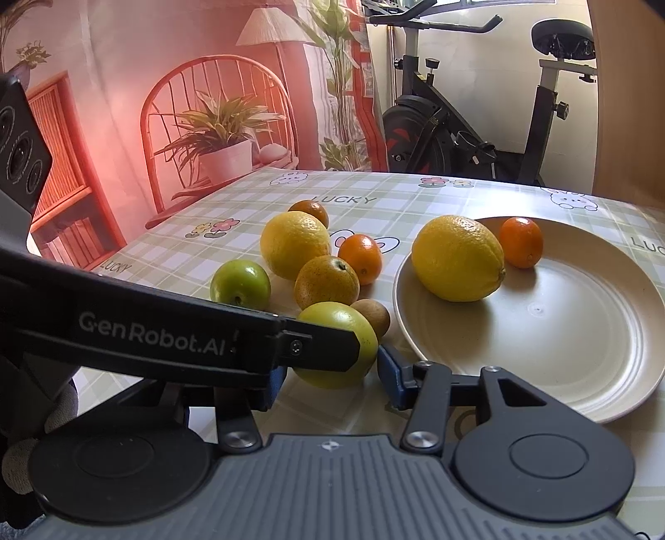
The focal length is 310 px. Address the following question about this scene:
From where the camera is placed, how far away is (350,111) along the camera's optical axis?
3.343 feet

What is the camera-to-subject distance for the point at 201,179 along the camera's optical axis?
0.685 m

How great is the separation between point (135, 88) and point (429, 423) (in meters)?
0.769

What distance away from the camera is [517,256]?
198mm

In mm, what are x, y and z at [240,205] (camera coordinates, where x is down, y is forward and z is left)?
(-104, 456, 137)

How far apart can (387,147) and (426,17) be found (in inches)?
27.97

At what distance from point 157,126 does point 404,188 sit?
0.563 m

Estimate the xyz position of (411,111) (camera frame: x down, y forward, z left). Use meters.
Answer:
(-0.644, 1.081, -0.324)

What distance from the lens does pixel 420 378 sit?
97 millimetres

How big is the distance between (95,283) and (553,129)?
1.360 metres

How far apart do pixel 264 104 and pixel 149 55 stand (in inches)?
13.05

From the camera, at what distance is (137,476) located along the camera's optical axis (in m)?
0.040

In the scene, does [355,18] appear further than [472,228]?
Yes

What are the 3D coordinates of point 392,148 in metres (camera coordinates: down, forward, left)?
(-0.549, 1.263, -0.278)

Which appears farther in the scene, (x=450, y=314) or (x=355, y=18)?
(x=355, y=18)

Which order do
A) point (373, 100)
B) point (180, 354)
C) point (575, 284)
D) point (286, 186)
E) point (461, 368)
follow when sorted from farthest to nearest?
1. point (373, 100)
2. point (286, 186)
3. point (575, 284)
4. point (461, 368)
5. point (180, 354)

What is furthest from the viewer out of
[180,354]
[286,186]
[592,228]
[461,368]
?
[286,186]

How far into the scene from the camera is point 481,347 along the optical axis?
16.0cm

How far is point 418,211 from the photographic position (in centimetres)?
33.2

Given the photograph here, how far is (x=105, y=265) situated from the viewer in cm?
39.0

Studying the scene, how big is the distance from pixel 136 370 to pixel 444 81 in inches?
60.01

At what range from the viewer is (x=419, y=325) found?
0.178m

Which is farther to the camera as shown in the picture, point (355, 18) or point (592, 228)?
point (355, 18)
